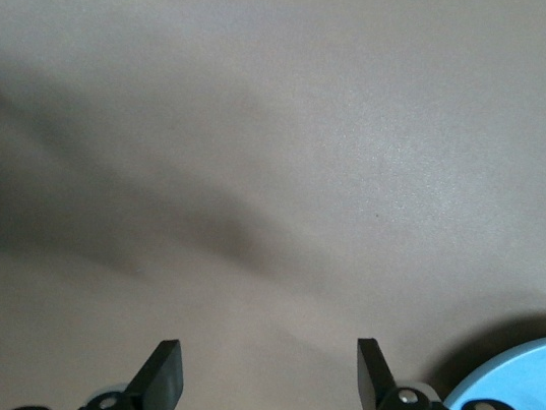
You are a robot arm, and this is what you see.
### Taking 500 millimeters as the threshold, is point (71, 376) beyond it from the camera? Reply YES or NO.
NO.

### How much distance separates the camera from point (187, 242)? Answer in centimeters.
Roughly 23.5 centimeters.

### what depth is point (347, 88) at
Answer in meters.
Roughly 0.220 meters.

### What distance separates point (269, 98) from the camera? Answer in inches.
Roughly 8.7 inches.

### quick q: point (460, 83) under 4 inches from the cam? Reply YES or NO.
NO.

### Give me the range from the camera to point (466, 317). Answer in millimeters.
Roughly 245 millimeters.

